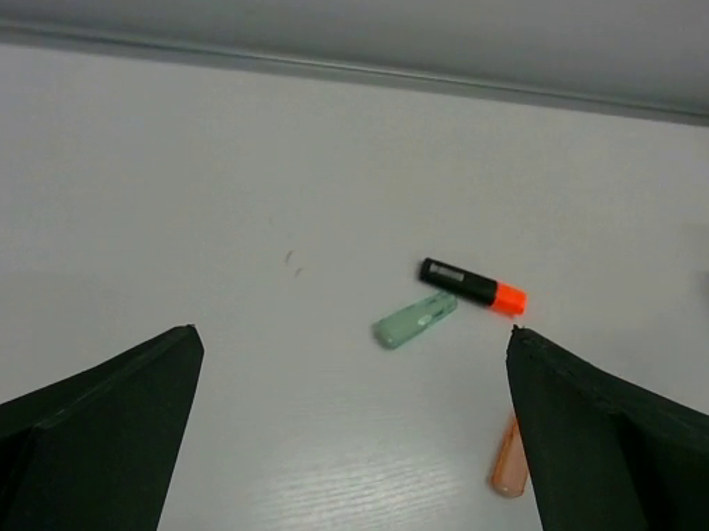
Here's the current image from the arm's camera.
[INFO] proximity winner the surface at x=182, y=44 vs the surface at x=146, y=394: The surface at x=146, y=394
[INFO] the surface at x=234, y=517–the surface at x=102, y=287 distance: 196 mm
[INFO] real distance the surface at x=182, y=44 to the surface at x=146, y=394: 537 mm
[INFO] the surface at x=234, y=517 distance from lens: 371 mm
